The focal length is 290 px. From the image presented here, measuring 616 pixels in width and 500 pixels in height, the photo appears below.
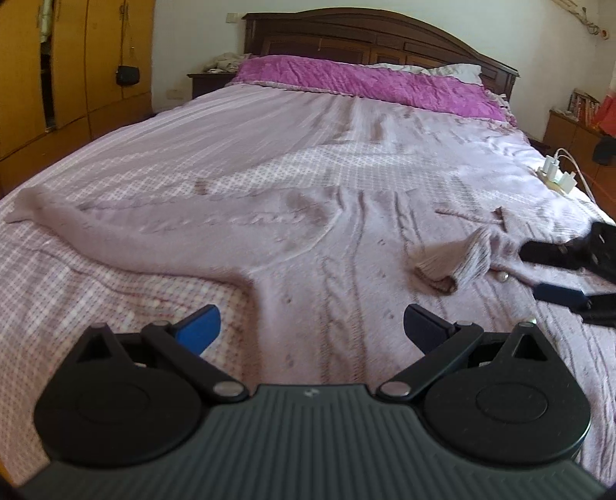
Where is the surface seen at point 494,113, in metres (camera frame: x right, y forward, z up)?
(1.181, 1.447, 0.793)

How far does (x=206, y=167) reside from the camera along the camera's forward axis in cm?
41.1

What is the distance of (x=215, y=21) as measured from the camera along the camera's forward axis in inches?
68.39

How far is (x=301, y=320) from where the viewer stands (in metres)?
0.199

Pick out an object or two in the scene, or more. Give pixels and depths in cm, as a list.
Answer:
- checked bedcover (96, 304): 18.4 cm

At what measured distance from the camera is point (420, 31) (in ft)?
5.228

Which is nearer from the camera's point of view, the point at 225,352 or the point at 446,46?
the point at 225,352

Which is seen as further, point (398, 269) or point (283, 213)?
point (283, 213)

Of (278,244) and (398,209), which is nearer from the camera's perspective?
(278,244)

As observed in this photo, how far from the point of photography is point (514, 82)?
164.6cm

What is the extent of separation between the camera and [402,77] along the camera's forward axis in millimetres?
1441

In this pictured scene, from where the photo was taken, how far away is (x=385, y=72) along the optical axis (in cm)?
144.4

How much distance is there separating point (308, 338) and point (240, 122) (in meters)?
0.653

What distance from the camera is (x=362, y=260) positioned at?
269 mm

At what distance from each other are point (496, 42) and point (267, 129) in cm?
219.2

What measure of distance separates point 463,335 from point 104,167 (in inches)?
20.66

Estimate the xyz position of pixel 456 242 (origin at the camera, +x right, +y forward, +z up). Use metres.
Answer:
(0.160, 0.287, -0.007)

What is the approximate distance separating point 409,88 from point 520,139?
2.350ft
